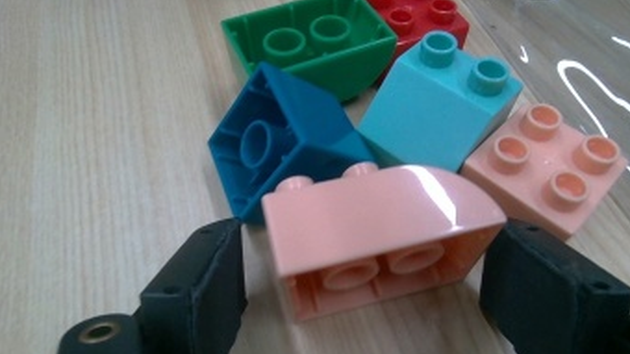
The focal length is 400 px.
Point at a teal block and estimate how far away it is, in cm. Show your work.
Position in the image: (445, 99)
Endpoints: (386, 80), (484, 138)
Apparent size = √((484 - 386)² + (138 - 80)²) = 114 px
Physical size ≈ 3.1 cm
Distance from the camera = focal length · physical size / apparent size = 400 · 3.1 / 114 = 10.9 cm
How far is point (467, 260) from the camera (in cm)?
8.6
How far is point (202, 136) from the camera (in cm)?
13.6
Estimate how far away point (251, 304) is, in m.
0.11
